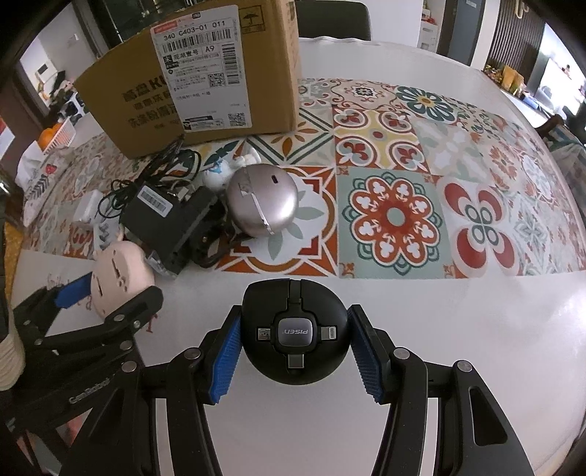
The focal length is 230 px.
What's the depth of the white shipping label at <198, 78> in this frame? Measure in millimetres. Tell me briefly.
131 mm, roughly.
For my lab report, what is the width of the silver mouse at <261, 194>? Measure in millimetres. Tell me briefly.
Around 49 mm across.
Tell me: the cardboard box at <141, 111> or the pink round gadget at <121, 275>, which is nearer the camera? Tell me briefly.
The pink round gadget is closer to the camera.
